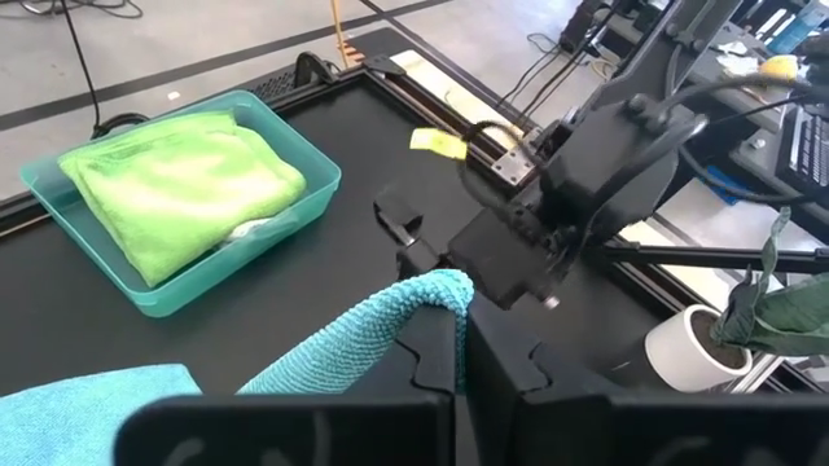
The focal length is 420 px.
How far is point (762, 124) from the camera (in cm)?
94.0
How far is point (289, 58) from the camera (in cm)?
205.0
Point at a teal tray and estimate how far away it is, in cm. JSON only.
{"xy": [159, 299], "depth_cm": 36.5}
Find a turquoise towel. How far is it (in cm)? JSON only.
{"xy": [61, 418], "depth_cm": 31.3}
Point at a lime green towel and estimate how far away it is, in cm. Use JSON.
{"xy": [188, 176], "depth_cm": 44.6}
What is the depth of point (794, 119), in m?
1.00
